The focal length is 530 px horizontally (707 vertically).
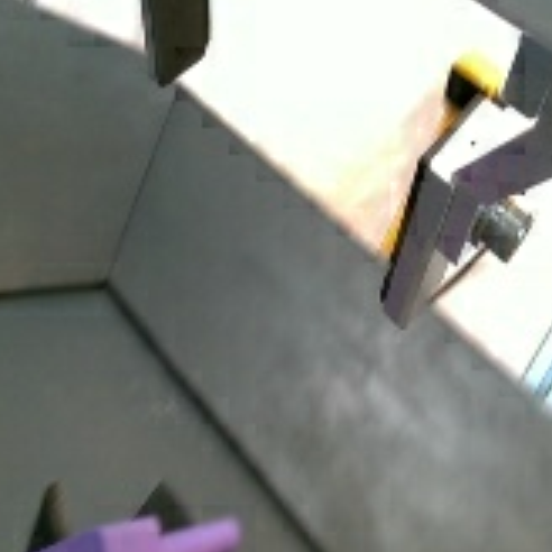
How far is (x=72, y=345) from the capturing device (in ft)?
1.472

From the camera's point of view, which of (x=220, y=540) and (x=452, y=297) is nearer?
(x=220, y=540)

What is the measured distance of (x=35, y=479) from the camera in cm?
33.4

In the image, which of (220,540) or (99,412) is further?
(99,412)

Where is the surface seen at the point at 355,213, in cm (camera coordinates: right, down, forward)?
(9.3, -5.6, 63.4)

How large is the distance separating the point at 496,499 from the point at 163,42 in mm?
404

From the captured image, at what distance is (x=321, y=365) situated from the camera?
48.9cm

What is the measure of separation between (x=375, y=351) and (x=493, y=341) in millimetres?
157

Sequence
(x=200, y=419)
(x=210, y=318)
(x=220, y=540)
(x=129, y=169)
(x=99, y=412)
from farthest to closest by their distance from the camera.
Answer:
(x=129, y=169), (x=210, y=318), (x=200, y=419), (x=99, y=412), (x=220, y=540)

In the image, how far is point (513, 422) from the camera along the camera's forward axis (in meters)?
0.463

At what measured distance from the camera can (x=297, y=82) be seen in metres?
0.660

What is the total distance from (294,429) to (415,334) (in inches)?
5.24

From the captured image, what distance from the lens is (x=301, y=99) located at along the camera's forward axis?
0.654m

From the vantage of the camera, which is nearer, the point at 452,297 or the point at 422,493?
the point at 422,493

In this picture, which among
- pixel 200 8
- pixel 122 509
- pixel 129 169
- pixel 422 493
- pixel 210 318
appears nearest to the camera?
pixel 200 8

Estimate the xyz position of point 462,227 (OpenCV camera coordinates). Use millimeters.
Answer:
(38, -7, 109)

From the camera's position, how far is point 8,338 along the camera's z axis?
0.411m

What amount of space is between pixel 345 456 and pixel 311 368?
0.067 m

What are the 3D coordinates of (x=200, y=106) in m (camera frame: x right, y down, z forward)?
(-0.091, -0.153, 0.627)

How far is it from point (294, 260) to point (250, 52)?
27.0cm

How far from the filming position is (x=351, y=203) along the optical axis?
2.081 feet

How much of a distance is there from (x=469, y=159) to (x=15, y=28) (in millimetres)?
476

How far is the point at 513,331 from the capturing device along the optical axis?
1.841ft
